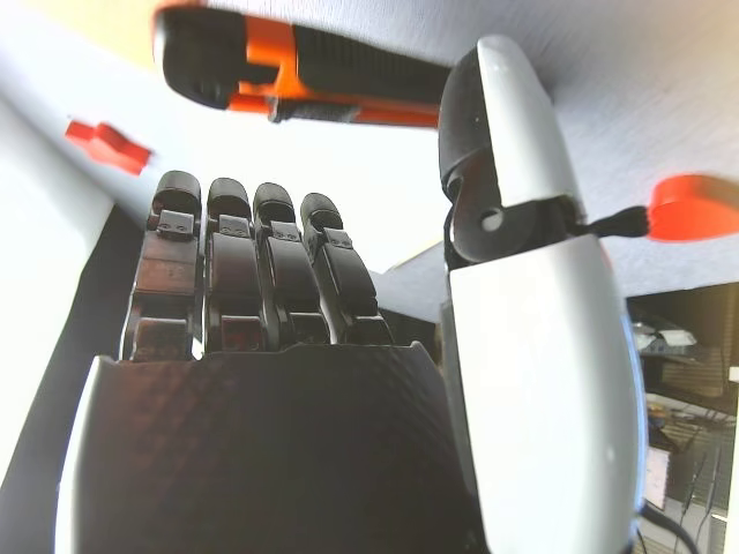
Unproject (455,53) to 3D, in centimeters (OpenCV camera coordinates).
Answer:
(3.7, -10.9, 16.0)

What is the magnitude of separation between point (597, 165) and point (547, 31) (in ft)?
0.310

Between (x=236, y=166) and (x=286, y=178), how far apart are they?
50 mm

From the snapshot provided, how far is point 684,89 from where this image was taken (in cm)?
14.5

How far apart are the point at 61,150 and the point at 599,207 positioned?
1.821 ft

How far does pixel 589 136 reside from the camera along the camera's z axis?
0.611ft

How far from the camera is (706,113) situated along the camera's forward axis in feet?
0.502

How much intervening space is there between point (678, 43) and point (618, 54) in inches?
0.79

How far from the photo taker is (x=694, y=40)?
0.411 ft

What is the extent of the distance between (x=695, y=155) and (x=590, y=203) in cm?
7.1

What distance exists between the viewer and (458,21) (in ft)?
0.475

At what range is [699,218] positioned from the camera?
0.201m

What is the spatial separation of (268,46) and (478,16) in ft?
0.309

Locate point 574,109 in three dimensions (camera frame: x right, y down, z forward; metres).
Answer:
(0.098, -0.091, 0.172)

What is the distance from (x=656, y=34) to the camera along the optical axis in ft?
0.418

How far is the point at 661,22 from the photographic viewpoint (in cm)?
12.3

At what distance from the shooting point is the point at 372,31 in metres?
0.161

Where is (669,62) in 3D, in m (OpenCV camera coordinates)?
(0.118, -0.093, 0.137)
